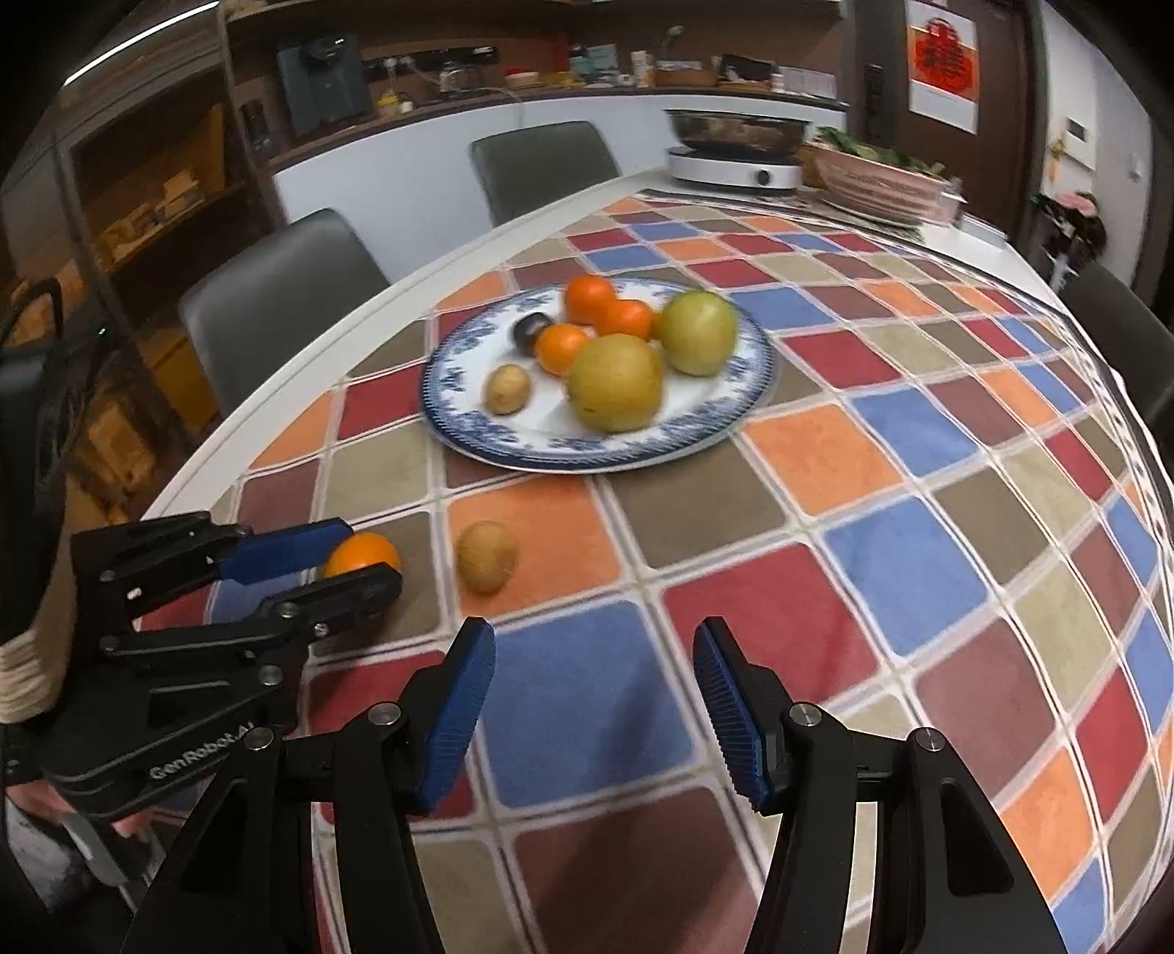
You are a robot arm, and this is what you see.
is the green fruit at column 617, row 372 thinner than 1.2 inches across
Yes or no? No
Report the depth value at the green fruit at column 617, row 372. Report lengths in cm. 19.9
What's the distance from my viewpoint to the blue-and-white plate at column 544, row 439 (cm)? 22.2
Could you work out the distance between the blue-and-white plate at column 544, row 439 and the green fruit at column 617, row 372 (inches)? 2.0
